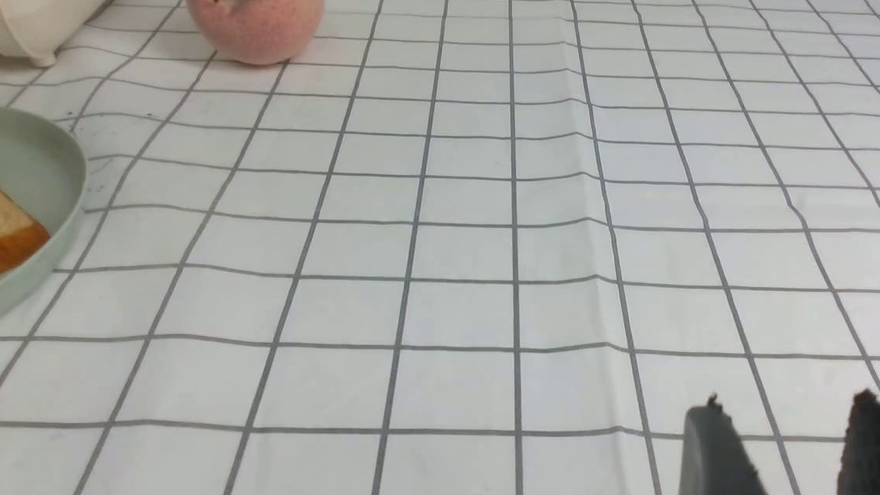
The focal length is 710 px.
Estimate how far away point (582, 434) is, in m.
0.248
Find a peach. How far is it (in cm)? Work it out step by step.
Pixel: (259, 29)
Endpoints: (199, 29), (316, 29)
Apparent size = 316 - 199 = 117 px
Actual size ~ 6.5 cm
Depth = focal length * actual size / apparent size = 710 * 6.5 / 117 = 39.4 cm
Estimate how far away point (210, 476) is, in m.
0.231
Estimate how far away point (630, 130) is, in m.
0.396
